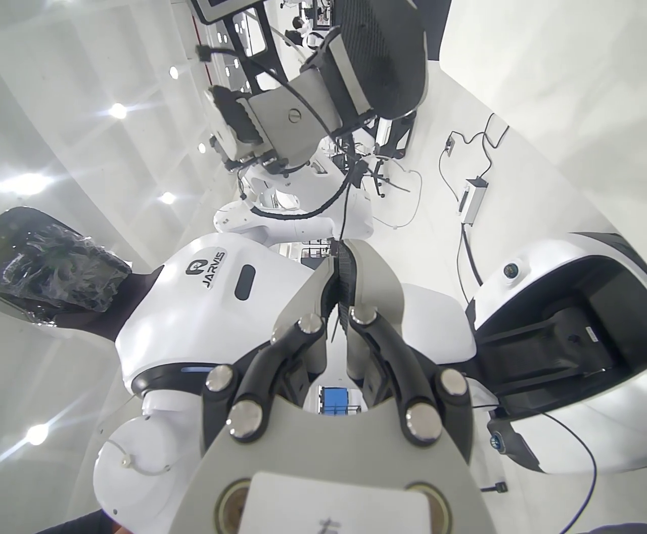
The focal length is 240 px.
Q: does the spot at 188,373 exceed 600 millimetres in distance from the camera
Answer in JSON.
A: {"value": false}
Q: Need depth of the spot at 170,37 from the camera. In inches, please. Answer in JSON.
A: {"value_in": 144.0}
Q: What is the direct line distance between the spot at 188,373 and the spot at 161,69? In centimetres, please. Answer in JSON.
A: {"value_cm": 508.0}
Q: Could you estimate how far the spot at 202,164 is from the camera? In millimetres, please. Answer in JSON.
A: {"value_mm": 4693}
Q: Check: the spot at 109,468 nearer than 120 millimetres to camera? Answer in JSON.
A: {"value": false}
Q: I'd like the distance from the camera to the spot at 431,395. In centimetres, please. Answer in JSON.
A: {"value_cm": 6.3}
